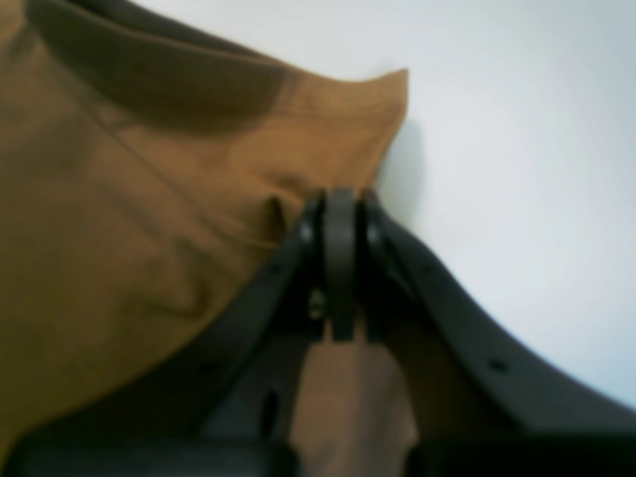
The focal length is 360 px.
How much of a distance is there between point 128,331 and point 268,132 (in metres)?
0.091

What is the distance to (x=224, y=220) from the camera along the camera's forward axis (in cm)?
14.1

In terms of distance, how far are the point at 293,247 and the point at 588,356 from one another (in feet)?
0.572

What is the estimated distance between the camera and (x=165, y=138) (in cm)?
14.6

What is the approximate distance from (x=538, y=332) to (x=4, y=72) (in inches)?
9.58

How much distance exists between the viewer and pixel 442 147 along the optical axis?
0.533 ft

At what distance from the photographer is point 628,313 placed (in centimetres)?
17.4

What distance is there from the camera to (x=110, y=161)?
14.1 cm

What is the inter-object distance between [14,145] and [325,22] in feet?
0.415

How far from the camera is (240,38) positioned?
0.498 feet

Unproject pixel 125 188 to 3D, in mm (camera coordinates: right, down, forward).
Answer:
(-70, -18, 141)

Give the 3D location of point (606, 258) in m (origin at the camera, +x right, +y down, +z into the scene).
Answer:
(0.148, 0.010, 0.172)

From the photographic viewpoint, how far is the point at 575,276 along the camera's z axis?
17.1 cm

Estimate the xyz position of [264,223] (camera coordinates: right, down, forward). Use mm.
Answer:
(-20, -6, 141)

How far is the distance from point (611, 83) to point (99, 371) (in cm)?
26.5

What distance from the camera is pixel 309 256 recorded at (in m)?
0.092

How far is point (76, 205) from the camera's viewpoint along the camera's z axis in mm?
139
